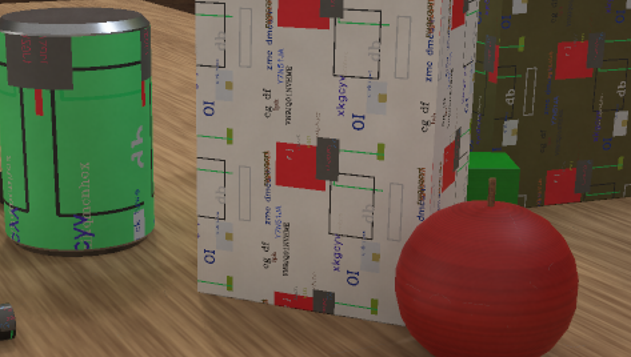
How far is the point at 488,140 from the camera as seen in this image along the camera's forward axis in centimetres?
61.2

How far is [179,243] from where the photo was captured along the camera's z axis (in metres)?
0.556

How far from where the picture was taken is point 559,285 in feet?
1.306

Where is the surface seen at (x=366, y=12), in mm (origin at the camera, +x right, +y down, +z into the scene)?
(19, -62, 434)

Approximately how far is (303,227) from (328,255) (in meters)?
0.015

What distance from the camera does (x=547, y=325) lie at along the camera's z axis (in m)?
0.398

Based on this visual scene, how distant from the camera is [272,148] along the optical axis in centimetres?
46.0

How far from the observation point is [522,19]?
59.7 cm

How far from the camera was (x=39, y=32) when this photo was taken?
50.1 centimetres

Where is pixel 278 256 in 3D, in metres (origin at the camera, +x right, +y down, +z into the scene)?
(-0.015, 0.032, 0.471)

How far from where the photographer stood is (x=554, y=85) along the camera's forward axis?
615mm

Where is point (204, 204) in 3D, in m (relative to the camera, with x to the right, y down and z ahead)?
(-0.047, 0.011, 0.478)

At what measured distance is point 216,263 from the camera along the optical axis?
482 mm
